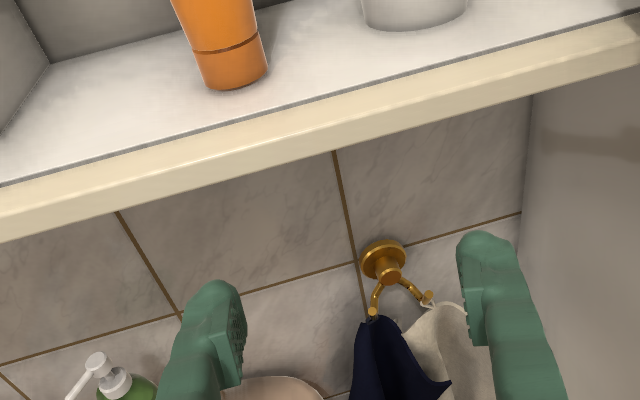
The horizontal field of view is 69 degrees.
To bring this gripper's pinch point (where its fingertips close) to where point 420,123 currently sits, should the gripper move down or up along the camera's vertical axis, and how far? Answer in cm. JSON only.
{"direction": "up", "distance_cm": 6.5}

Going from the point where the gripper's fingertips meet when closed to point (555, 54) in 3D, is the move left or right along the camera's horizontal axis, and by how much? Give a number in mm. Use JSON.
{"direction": "right", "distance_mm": 91}

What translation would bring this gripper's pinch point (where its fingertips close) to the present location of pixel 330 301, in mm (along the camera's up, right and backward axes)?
(-85, 2, -372)

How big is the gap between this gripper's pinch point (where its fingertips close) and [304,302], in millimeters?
375

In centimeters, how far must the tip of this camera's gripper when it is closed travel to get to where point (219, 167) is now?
7.3

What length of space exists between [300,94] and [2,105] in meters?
0.166

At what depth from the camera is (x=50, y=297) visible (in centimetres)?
45.4

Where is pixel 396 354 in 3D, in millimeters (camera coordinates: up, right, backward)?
(-179, 89, -543)

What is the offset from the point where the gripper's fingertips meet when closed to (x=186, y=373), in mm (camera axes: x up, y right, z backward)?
(-12, -44, 51)

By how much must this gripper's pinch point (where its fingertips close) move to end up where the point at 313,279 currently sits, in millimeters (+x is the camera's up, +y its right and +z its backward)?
(-55, -17, -345)

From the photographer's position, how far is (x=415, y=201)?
1.573 ft

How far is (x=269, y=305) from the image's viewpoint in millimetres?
525

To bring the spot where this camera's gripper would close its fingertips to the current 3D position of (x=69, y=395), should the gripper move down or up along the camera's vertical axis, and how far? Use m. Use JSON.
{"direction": "down", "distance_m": 0.130}

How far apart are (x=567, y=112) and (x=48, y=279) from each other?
487mm

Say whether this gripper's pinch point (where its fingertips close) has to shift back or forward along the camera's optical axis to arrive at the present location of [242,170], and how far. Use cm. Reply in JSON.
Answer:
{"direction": "forward", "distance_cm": 2.7}

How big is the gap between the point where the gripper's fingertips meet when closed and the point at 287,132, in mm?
68

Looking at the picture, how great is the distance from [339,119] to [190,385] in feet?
0.389

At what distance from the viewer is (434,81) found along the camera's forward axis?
0.668 feet

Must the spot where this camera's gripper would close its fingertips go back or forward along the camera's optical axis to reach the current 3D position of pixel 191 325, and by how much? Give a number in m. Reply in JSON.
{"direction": "back", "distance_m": 0.020}

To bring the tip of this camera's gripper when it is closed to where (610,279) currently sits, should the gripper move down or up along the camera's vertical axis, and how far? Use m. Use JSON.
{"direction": "down", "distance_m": 0.035}
